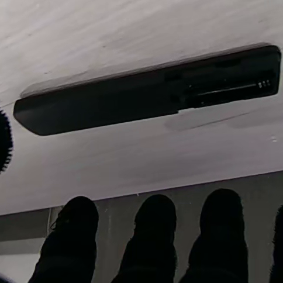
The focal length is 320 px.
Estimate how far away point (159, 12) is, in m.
0.130
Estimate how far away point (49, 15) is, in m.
0.130
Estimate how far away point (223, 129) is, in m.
0.231
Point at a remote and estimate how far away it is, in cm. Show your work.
Pixel: (147, 91)
Edges: (19, 122), (279, 67)
Size in the image = sqrt((279 - 19)^2 + (122 - 67)^2) = 266 px
Physical size: about 14.6 cm
Distance from the camera = focal length * physical size / size in the image = 320 * 14.6 / 266 = 17.6 cm
